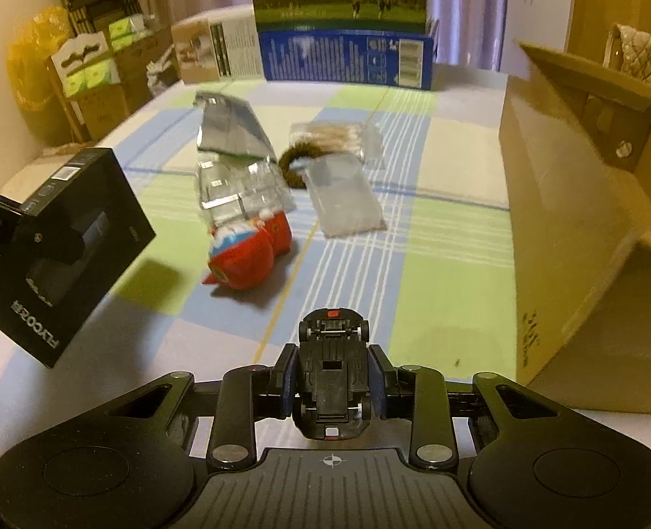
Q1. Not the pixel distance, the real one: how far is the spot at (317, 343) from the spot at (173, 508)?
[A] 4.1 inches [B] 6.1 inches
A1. [A] 4.1 inches

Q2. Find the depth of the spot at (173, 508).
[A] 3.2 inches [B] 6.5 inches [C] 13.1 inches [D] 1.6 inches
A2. [D] 1.6 inches

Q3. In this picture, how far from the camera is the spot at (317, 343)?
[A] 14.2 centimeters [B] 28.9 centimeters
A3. [A] 14.2 centimeters

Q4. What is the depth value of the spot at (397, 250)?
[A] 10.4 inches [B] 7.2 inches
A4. [A] 10.4 inches

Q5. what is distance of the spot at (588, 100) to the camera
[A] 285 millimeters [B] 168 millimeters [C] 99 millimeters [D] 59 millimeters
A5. [A] 285 millimeters

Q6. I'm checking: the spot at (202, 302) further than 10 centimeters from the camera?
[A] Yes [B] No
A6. [A] Yes

